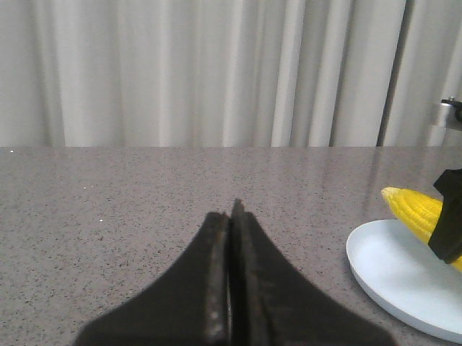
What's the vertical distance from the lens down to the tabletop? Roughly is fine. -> 25 cm
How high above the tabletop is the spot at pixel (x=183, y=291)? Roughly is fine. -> 20 cm
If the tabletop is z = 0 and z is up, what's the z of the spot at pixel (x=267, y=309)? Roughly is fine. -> 20 cm
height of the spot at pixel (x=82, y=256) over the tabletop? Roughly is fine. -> 0 cm
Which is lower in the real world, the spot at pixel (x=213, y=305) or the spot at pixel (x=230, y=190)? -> the spot at pixel (x=230, y=190)
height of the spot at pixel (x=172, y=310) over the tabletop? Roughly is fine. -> 20 cm
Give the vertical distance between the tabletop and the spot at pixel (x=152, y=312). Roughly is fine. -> 20 cm
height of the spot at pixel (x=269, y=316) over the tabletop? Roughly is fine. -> 20 cm
